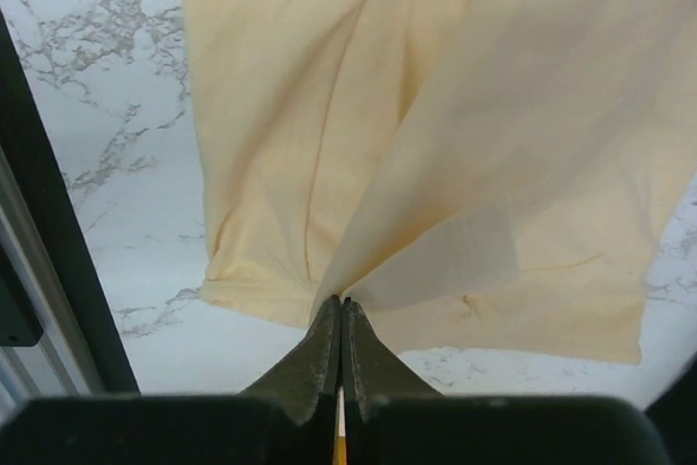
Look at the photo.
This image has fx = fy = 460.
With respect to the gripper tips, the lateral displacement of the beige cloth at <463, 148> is 5.5 cm to the right.
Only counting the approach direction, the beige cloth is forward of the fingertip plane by 8.9 cm.
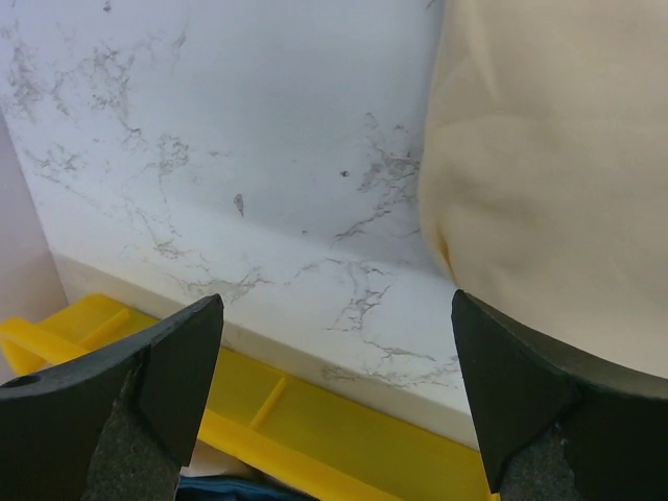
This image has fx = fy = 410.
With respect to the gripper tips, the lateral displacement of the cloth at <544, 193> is 7.5 cm to the right.
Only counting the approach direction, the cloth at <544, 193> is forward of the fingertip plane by 2.9 cm.
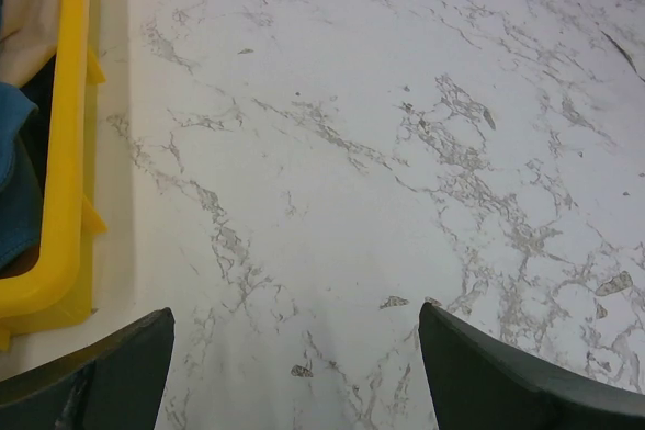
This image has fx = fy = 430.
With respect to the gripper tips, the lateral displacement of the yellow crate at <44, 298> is 9.8 cm to the left.
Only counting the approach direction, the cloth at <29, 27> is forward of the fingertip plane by 19.2 cm.
